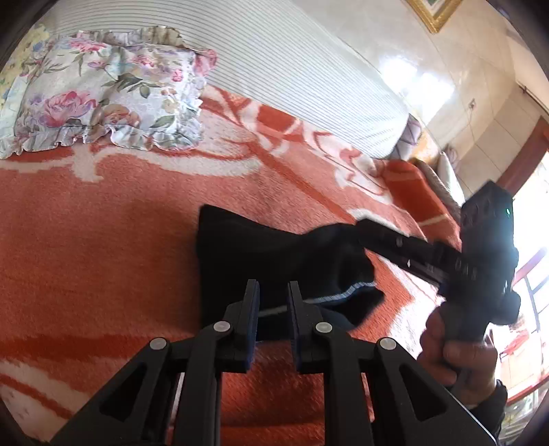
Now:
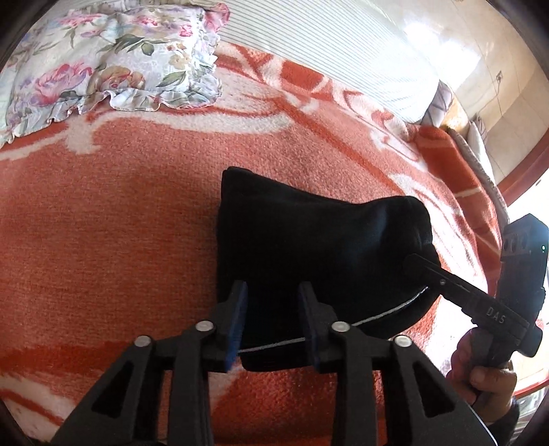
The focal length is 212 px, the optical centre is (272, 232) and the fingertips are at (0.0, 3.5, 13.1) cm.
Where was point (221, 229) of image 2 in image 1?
[198, 254]
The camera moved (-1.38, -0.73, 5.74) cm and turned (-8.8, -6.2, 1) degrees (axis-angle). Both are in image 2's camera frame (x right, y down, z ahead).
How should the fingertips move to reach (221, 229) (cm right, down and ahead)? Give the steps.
In image 1: (198, 254)
Lens distortion: small
With the camera's turn undone = (198, 254) rotated by (8.8, 6.2, -1) degrees = (223, 222)
Disparity in y = 222 - 229 = -7 px, too small to triangulate
Depth by eye ≈ 14.5 cm
Right of the camera = (x - centre x) * depth / focal length = (221 - 272) * 14.5 / 212 = -3.5 cm
Down from the camera = (y - centre y) * depth / focal length = (229 - 232) * 14.5 / 212 = -0.2 cm
Offset = (right, down, depth) - fingertips = (-3.5, -0.2, 14.5) - (0.0, 3.5, 13.1) = (-3.5, -3.7, 1.4) cm
Between the fingers? no
